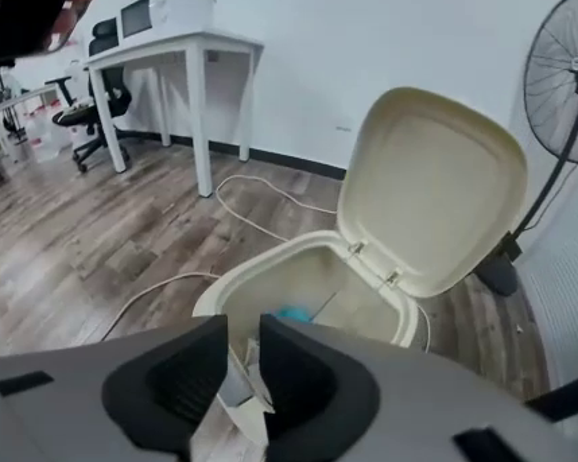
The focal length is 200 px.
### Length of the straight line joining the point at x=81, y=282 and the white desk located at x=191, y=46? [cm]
Approx. 103.5 centimetres

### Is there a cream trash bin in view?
Yes

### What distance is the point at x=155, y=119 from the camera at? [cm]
Approx. 139.5 centimetres

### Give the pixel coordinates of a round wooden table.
The camera can't see the round wooden table from here.

